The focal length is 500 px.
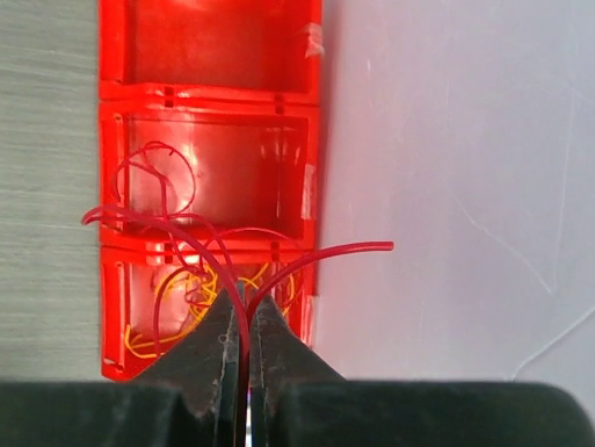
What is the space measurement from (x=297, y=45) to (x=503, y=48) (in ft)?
0.775

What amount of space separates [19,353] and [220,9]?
36.9 cm

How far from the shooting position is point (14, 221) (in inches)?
16.79

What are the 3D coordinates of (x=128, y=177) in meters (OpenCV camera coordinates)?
(-0.146, -0.040, 0.421)

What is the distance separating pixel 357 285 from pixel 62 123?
0.294 meters

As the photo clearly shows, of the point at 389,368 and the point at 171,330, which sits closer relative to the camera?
the point at 389,368

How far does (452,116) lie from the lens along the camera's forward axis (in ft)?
0.885

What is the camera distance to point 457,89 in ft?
0.881

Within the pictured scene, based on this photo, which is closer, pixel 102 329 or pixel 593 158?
pixel 593 158

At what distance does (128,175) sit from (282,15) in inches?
8.17

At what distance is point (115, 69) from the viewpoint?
0.405 metres

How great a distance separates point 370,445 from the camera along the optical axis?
3.2cm

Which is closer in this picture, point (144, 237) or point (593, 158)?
point (593, 158)

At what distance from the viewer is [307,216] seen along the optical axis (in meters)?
0.426

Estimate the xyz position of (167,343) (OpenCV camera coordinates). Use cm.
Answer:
(-11.8, 10.8, 44.1)

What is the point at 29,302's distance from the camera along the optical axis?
43.6cm

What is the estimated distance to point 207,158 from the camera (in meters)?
0.437
